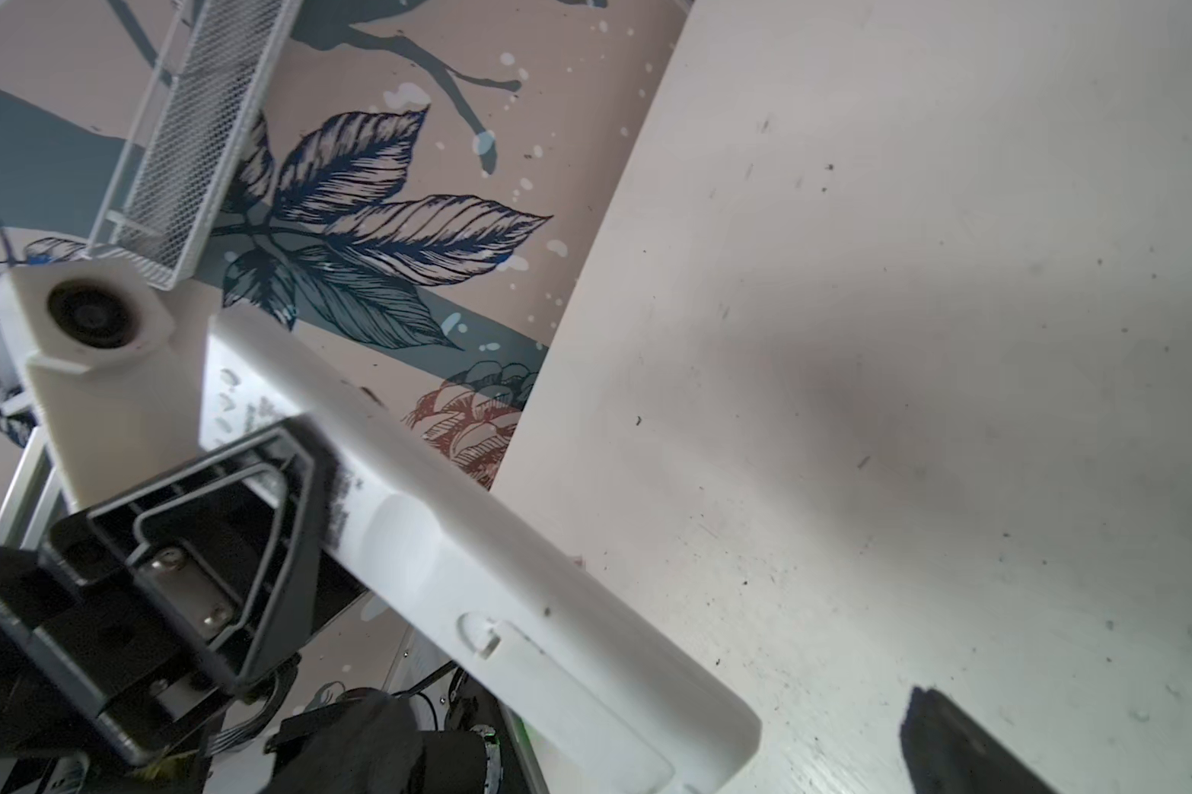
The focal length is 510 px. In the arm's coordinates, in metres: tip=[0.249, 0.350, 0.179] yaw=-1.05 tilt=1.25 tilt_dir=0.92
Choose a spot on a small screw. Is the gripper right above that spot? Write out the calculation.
Small screw: pixel (168, 559)
Spot straight below the gripper: (993, 749)
Gap right in the image ~ -0.122 m
Gap up in the image ~ 0.045 m
Image right, in the arm's axes = (cos(yaw), sin(yaw)) = (cos(-1.05), sin(-1.05)) = (0.498, -0.867)
Image up, in the arm's axes = (-sin(yaw), cos(yaw)) = (0.867, 0.498)
Move = gap right * image right + gap up * image up = -0.122 * (0.498, -0.867) + 0.045 * (0.867, 0.498) = (-0.022, 0.128) m
Target = tip + move = (0.249, 0.350) + (-0.022, 0.128) = (0.227, 0.478) m
Distance to move = sqrt((-0.022)**2 + 0.128**2) = 0.130 m
Lined up (within 0.02 m)? 0.130 >= 0.02, so no
